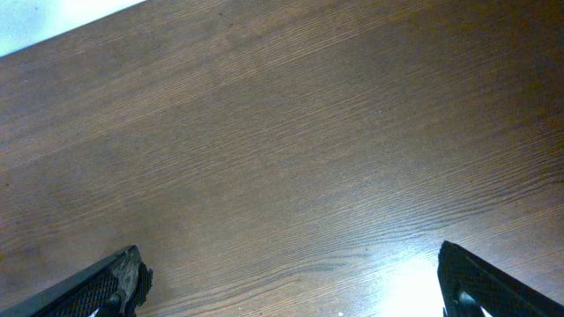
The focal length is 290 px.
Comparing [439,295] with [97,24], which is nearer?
[439,295]

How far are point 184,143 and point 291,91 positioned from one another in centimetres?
15.8

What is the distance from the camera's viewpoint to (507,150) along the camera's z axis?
14.47 inches

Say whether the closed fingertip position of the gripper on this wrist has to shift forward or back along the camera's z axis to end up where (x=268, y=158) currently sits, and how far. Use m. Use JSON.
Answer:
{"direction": "forward", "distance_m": 0.282}

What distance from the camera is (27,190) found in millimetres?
387

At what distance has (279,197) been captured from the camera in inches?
14.74

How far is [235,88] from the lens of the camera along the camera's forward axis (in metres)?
0.38

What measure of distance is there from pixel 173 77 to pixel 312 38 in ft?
0.64

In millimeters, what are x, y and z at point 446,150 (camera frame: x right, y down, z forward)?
(217, -10, 370)

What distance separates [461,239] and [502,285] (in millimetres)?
359

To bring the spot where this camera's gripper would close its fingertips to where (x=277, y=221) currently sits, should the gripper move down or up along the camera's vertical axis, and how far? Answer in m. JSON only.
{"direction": "down", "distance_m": 0.049}

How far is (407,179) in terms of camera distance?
370 millimetres

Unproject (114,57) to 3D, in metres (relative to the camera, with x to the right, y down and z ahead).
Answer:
(-0.227, -0.137, 0.389)

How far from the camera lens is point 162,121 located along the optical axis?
1.257 ft

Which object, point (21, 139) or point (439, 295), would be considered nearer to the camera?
point (439, 295)

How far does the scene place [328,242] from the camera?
371 mm

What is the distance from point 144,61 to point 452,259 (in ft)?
1.37

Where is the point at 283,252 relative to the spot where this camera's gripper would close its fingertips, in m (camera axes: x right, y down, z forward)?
(0.005, 0.089, 0.278)

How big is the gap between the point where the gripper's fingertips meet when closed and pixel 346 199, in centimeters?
29.1

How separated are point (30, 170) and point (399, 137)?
1.641 ft

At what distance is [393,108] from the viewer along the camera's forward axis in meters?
0.37

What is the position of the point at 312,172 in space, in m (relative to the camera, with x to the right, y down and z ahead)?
(0.043, 0.019, 0.374)

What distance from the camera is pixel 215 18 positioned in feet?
1.27

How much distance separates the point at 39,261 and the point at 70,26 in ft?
1.06
